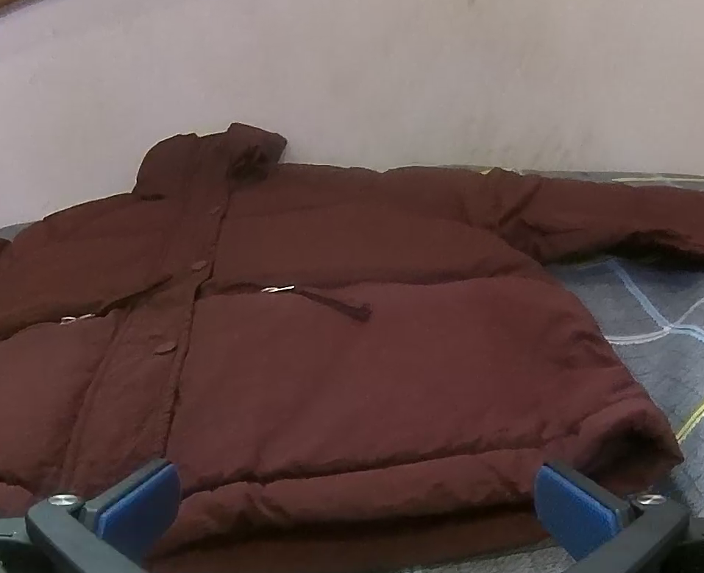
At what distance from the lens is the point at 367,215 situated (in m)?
0.50

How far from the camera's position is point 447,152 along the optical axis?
2.340 feet

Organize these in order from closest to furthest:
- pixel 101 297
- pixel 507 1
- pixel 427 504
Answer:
pixel 427 504
pixel 101 297
pixel 507 1

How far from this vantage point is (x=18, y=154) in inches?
26.90

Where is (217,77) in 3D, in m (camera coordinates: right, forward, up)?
(-0.173, 0.661, 0.272)

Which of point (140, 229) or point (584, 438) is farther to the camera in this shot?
point (140, 229)

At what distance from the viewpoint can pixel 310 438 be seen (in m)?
0.25

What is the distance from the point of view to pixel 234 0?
2.025 ft

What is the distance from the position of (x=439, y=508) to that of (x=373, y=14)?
60.1 cm

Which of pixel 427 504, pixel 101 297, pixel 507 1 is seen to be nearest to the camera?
pixel 427 504

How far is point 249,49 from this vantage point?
64.8cm

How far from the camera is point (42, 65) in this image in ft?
2.07

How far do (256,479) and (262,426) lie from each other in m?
0.03

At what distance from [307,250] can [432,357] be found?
0.606 feet

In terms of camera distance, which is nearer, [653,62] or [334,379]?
[334,379]

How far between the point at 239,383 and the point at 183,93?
1.676ft

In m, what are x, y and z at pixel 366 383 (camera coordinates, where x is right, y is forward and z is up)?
(0.008, 0.280, -0.050)

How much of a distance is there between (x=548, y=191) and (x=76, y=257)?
0.47m

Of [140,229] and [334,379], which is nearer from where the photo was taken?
[334,379]

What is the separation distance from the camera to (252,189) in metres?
0.62

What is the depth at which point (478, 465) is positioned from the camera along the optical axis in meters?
0.23

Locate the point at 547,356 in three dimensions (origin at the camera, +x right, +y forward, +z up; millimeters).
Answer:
(106, 284, -36)

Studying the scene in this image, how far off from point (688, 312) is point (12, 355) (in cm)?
47.6
